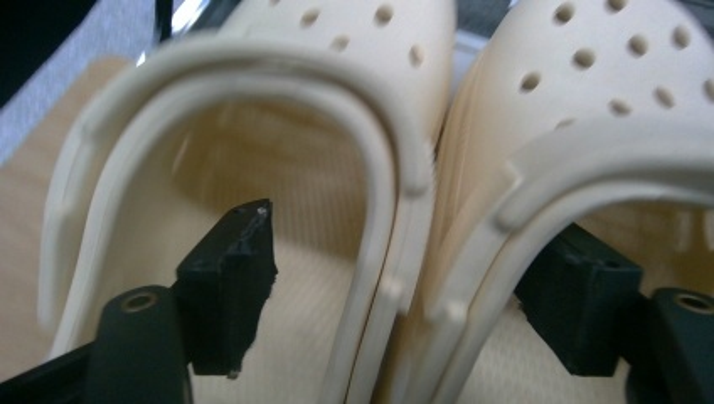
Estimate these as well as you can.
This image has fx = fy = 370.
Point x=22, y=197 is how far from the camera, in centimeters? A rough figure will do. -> ~35 centimeters
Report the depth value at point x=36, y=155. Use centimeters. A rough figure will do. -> ~37 centimeters
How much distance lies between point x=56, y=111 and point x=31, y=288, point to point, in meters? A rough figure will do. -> ~0.18 meters
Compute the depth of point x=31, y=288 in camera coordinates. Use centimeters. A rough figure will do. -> ~32 centimeters
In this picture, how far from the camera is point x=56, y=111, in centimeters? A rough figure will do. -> ~38 centimeters
